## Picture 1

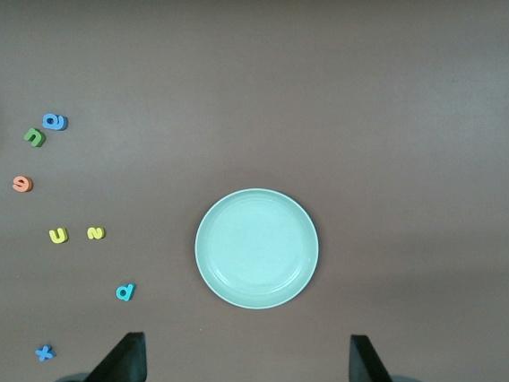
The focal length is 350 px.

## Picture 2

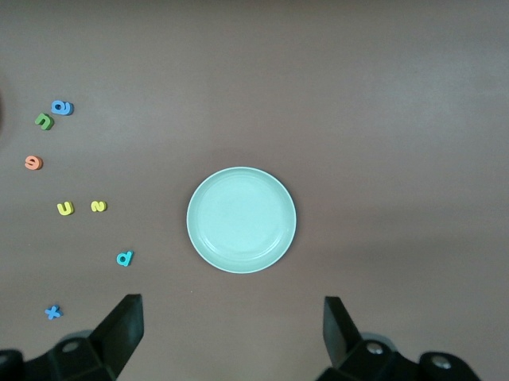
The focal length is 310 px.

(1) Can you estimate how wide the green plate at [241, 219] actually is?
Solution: 20.0 centimetres.
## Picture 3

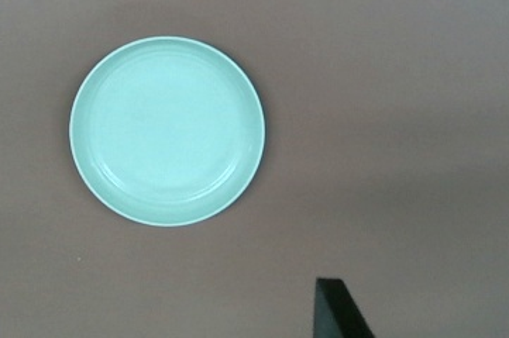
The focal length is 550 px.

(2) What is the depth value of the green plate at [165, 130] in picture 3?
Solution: 57.4 centimetres.
